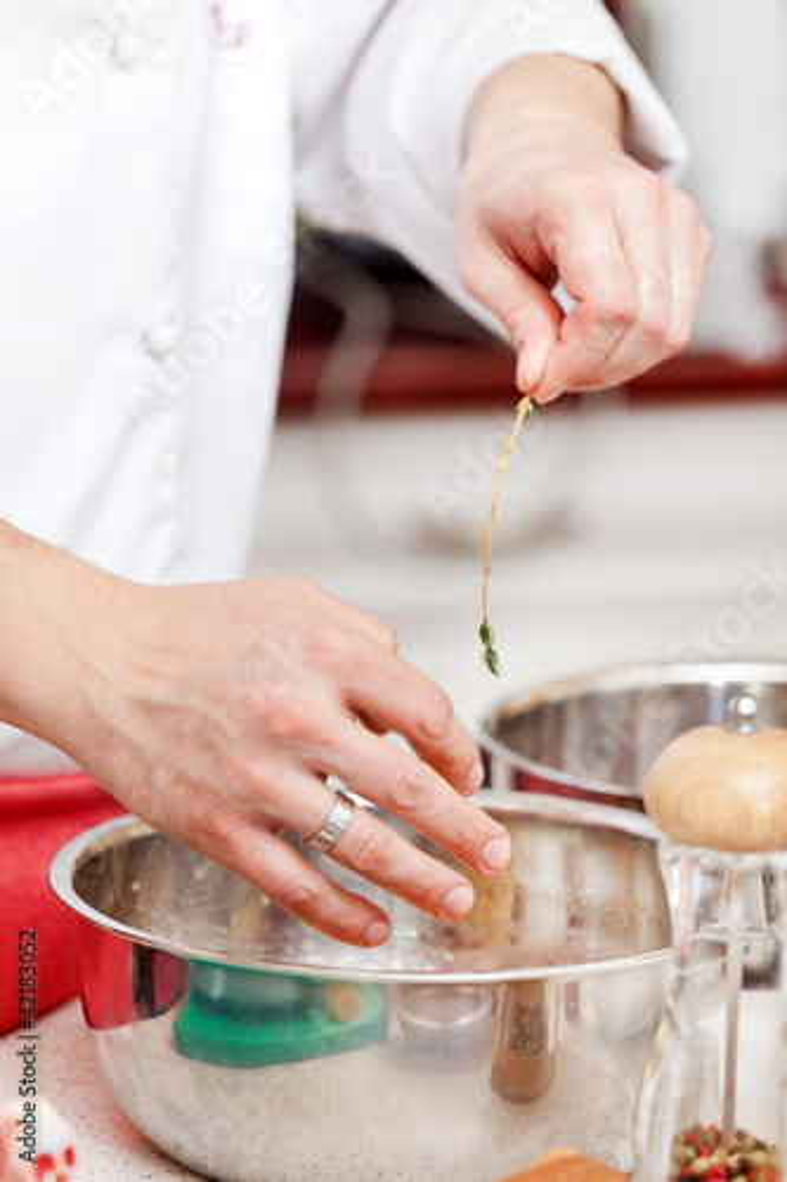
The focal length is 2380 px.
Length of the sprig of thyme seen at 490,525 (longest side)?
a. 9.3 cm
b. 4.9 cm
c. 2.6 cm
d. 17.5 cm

a

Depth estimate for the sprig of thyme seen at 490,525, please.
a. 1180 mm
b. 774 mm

b

